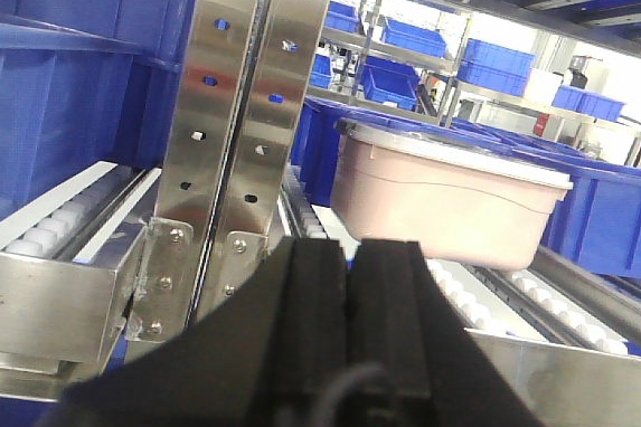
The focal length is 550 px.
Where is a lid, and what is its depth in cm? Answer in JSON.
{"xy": [430, 145], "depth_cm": 63.1}
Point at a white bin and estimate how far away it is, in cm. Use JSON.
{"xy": [477, 207], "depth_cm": 68.8}
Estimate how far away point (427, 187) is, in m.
0.656
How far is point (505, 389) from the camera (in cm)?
7.1
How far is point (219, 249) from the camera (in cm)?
50.1
